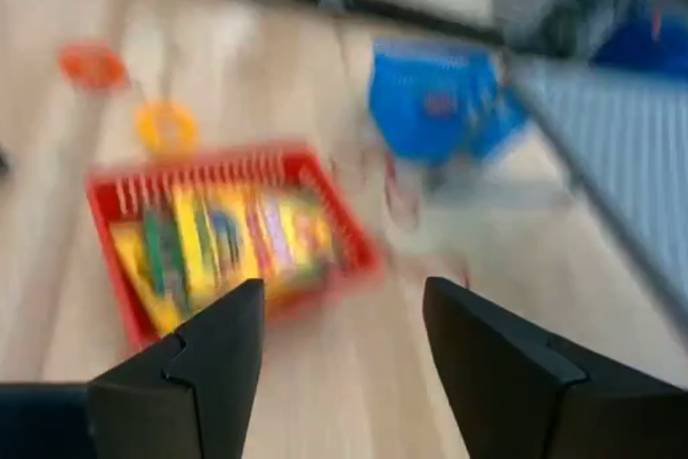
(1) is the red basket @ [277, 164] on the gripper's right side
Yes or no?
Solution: No.
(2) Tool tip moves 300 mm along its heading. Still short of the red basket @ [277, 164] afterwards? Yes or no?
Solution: No.
